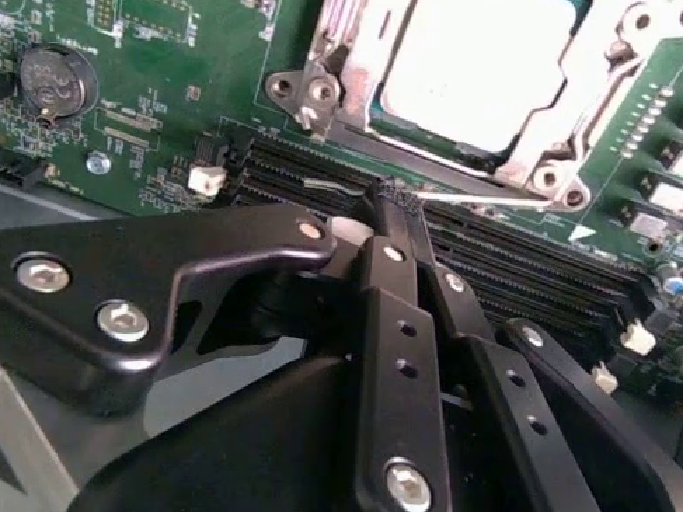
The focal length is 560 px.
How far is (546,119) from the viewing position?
0.493 ft

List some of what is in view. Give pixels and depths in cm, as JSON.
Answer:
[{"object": "cpu cover", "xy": [609, 69], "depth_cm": 14.1}, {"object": "green motherboard", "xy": [183, 27], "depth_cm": 15.8}]

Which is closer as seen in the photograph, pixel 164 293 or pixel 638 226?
pixel 164 293

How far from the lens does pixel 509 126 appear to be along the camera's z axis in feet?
0.500

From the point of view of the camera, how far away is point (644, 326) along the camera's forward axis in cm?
17.0

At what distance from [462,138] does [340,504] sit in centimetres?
11.5

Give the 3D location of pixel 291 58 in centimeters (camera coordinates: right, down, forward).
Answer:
(-1.4, -5.7, 15.8)

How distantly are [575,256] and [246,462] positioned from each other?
0.468ft

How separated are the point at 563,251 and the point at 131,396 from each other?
14.6 centimetres

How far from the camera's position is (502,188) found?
0.168 m

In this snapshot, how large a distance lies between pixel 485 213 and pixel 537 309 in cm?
4.0

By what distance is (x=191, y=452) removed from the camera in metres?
0.065

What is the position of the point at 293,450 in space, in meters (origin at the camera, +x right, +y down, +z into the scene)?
(-0.006, 0.025, 0.071)

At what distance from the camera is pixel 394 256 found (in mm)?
119

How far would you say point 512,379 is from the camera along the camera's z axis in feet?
0.311

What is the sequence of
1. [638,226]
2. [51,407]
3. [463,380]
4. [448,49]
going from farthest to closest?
1. [638,226]
2. [448,49]
3. [463,380]
4. [51,407]

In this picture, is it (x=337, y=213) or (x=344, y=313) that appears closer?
(x=344, y=313)

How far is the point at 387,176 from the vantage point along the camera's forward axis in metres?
0.172
